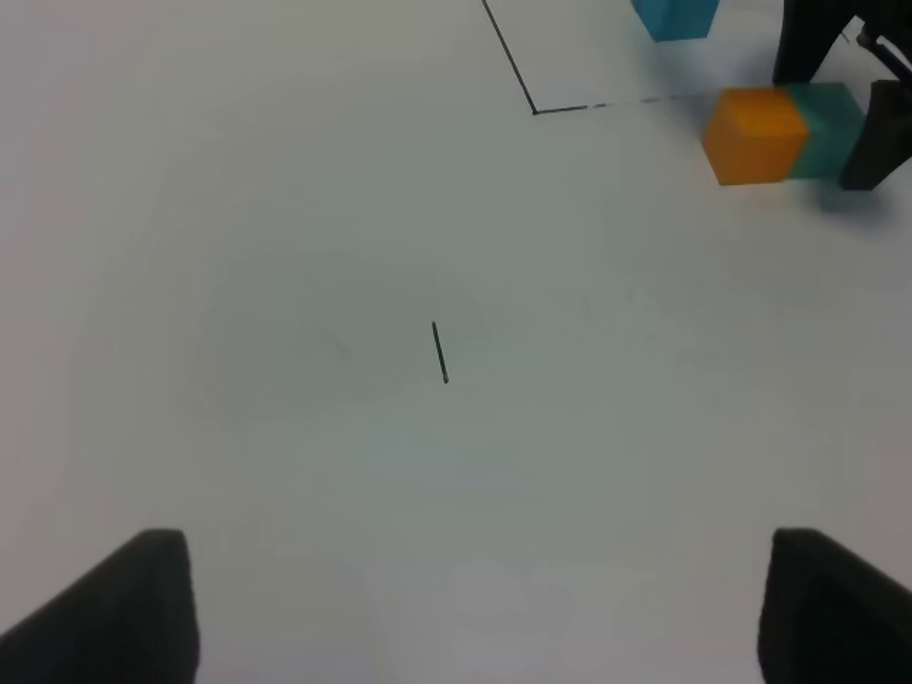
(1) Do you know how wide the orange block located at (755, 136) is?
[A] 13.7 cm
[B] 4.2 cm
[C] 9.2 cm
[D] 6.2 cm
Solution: D
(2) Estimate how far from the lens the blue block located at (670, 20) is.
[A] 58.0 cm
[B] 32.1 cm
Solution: A
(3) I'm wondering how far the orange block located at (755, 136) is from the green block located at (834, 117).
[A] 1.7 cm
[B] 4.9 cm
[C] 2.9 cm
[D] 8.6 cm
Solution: B
